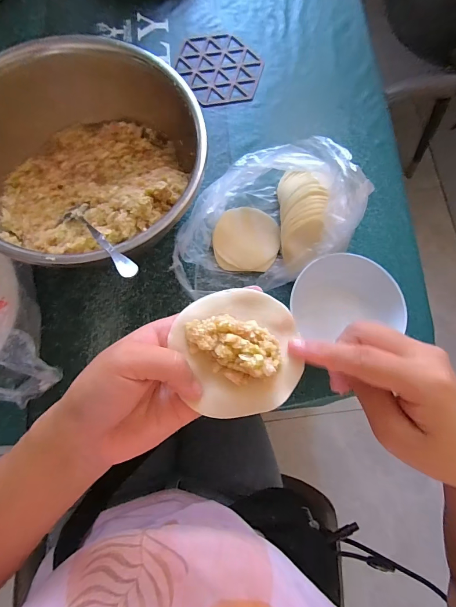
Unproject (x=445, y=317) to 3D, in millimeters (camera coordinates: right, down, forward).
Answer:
(898, 59, 1361)

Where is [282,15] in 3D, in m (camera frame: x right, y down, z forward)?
(0.086, -0.458, 0.524)

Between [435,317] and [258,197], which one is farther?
[435,317]

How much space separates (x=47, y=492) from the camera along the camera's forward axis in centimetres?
20.8

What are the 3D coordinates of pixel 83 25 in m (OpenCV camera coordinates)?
(-0.221, -0.425, 0.503)

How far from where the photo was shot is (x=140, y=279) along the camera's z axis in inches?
15.81

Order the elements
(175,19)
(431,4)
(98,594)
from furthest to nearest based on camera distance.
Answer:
(431,4) > (175,19) > (98,594)

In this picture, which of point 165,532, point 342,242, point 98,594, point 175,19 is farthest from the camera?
point 175,19

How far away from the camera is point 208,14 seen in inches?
20.21

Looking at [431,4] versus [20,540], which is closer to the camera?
[20,540]

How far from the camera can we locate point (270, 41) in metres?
0.51

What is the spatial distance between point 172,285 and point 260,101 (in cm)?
31.0

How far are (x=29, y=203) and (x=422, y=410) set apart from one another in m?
0.44

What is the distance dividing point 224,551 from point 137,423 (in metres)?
0.14

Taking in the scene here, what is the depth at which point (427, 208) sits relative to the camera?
1.34 m

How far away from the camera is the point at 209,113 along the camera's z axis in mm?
461

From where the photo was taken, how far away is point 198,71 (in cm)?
48.4

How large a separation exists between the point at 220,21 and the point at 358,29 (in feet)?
0.73

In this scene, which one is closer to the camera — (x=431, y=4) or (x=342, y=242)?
(x=342, y=242)

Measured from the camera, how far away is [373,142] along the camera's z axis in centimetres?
47.0

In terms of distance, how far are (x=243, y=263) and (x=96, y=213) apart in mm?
179

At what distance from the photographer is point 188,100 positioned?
1.130 feet

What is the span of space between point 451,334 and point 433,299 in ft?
0.51
